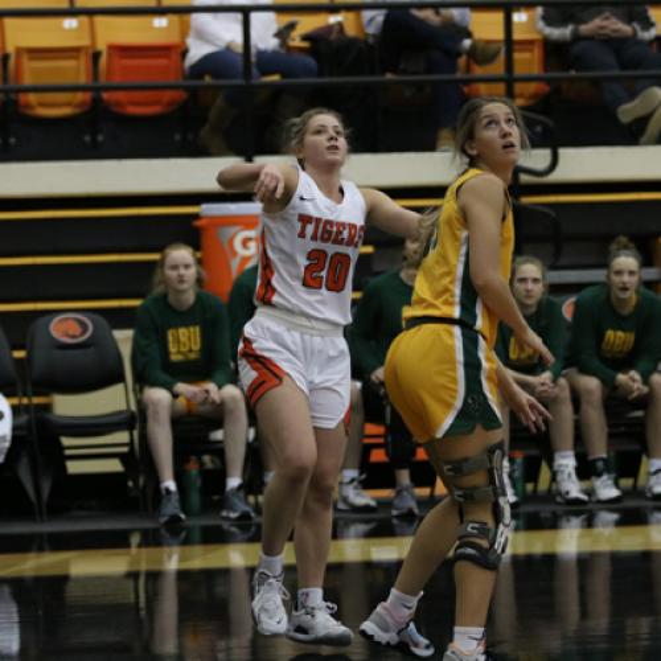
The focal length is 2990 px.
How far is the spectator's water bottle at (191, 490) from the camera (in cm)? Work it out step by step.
Edges: (191, 456), (193, 516)
True size ~ 35.1 cm
Size in pixels = sqrt((193 - 191)**2 + (516 - 456)**2) = 60 px
Distance from the camera = focal length * true size / size in pixels = 2990 * 35.1 / 60 = 1749.2 cm
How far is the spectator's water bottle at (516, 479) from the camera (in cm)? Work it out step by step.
Edges: (517, 450), (517, 502)
True size ~ 30.7 cm
Size in pixels = 502 - 450 = 52 px
Distance from the camera = focal length * true size / size in pixels = 2990 * 30.7 / 52 = 1765.2 cm
